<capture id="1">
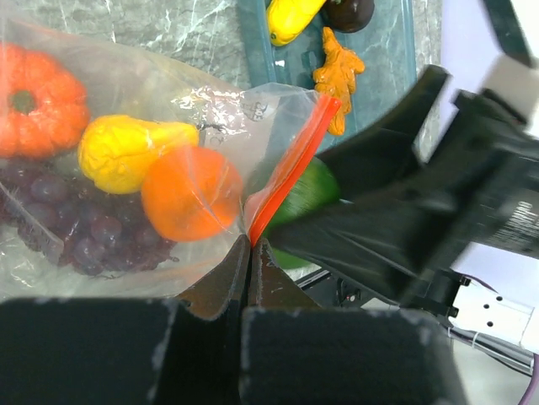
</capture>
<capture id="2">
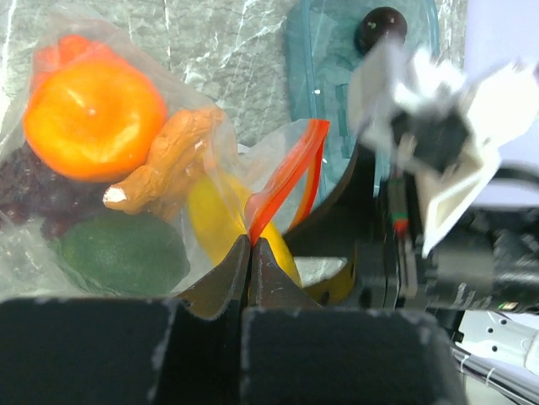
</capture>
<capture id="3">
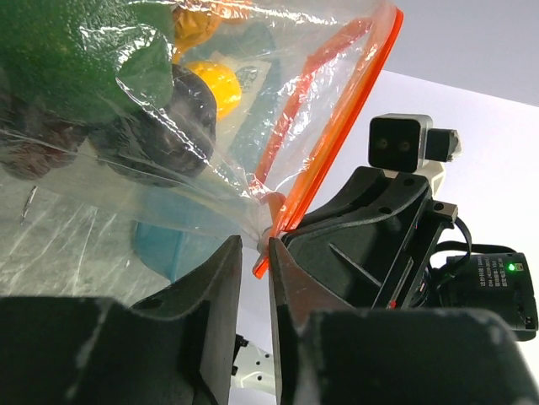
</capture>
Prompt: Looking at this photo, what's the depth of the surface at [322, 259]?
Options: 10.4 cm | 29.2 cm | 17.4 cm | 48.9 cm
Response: 17.4 cm

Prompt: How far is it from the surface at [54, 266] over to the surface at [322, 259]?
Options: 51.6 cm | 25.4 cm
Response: 25.4 cm

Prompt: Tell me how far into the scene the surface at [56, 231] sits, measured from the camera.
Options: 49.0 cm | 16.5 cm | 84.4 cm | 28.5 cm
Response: 28.5 cm

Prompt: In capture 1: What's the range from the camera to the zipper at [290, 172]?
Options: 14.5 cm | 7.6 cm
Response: 14.5 cm

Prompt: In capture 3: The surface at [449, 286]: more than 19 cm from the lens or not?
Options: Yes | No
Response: Yes

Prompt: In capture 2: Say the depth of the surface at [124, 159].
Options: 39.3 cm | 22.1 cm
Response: 22.1 cm

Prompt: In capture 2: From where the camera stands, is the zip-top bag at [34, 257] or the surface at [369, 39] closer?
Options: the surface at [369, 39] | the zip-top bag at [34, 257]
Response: the zip-top bag at [34, 257]

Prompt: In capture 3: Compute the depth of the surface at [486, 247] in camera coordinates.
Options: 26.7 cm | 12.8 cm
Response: 26.7 cm

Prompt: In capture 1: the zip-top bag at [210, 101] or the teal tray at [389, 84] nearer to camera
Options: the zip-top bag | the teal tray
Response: the zip-top bag

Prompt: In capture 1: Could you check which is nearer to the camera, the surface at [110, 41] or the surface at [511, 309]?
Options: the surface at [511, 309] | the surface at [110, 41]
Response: the surface at [110, 41]

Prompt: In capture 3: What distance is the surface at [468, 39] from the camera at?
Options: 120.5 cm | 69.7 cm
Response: 69.7 cm

